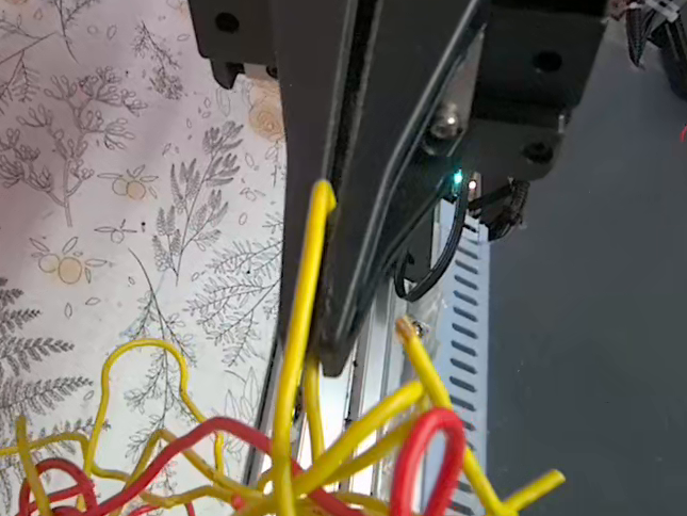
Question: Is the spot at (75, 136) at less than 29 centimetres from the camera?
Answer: No

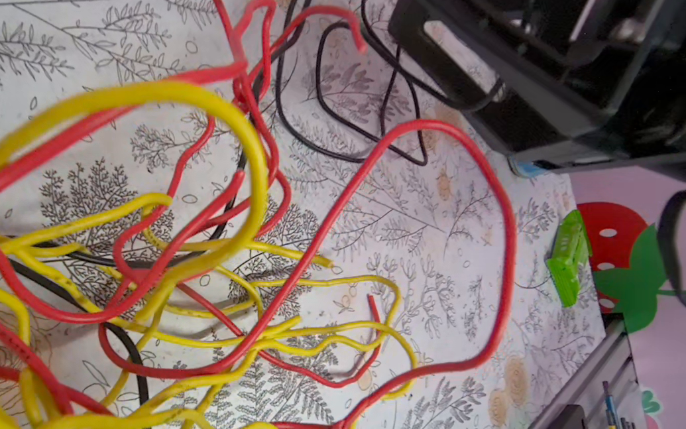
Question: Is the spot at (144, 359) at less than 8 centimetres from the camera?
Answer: No

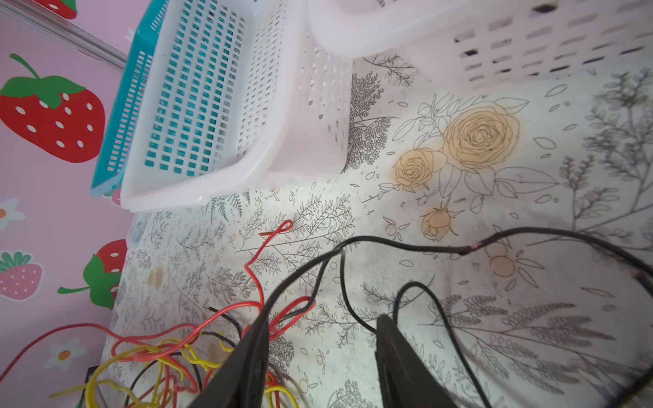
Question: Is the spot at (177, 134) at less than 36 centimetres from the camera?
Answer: Yes

